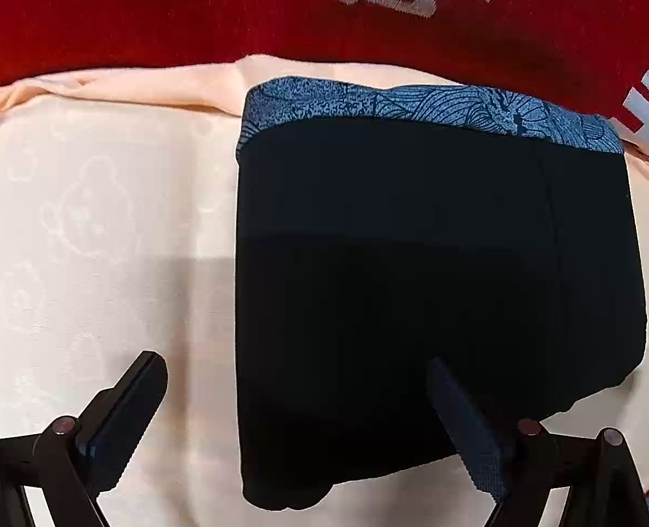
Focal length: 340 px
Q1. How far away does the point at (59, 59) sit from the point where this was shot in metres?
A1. ~0.171 meters

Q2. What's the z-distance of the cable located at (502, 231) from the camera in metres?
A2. I don't see a cable.

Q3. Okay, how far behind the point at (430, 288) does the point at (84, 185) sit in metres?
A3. ~0.053 meters

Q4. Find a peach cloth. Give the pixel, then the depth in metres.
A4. (36, 243), 0.177 meters

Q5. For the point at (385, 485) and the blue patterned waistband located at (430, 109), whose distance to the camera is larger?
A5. the point at (385, 485)

